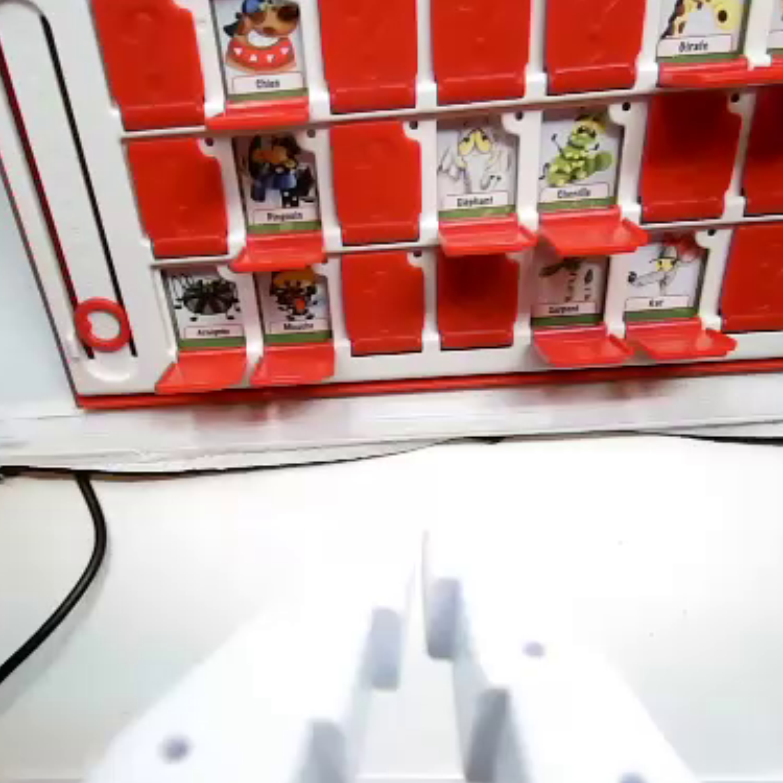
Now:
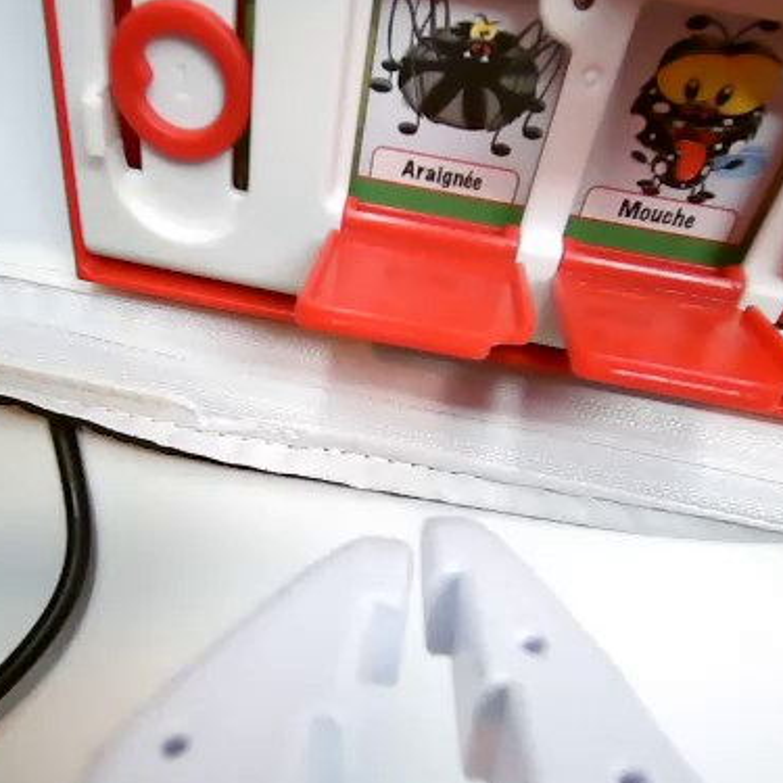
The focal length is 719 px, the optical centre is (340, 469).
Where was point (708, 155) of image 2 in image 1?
[305, 302]
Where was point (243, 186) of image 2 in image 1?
[135, 354]
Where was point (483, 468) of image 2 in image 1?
[271, 446]
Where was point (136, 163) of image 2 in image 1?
[92, 356]
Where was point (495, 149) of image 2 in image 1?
[228, 318]
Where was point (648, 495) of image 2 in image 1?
[342, 438]
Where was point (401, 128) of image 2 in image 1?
[191, 319]
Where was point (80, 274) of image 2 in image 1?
[78, 406]
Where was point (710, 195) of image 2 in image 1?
[313, 315]
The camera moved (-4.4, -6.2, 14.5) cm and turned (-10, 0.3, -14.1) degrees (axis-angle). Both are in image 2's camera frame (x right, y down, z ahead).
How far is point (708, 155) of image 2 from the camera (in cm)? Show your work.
Match in image 1: (305, 302)
Lens distortion: small
Corrected for the turn = (305, 302) rotated by (10, -0.3, 14.1) degrees = (359, 160)
Parallax in x = 359 - 708 = -349 px
Pixels from centre = 359 - 340 = 19 px
Depth = (focal length * move right - pixels from centre * move ahead) / parallax = (719 * (-4.4) - 19 * 14.5) / (-349) = (-3163.6 - 275.5) / (-349) = -3439.1 / (-349) = 9.9 cm
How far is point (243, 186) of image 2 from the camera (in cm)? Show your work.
Match in image 1: (135, 354)
Lens distortion: small
Corrected for the turn = (135, 354) rotated by (10, -0.3, 14.1) degrees = (172, 171)
Parallax in x = 172 - 243 = -71 px
Pixels from centre = 172 - 340 = -168 px
Depth = (focal length * move right - pixels from centre * move ahead) / parallax = (719 * (-4.4) - (-168) * 14.5) / (-71) = (-3163.6 - (-2436)) / (-71) = -727.6 / (-71) = 10.2 cm
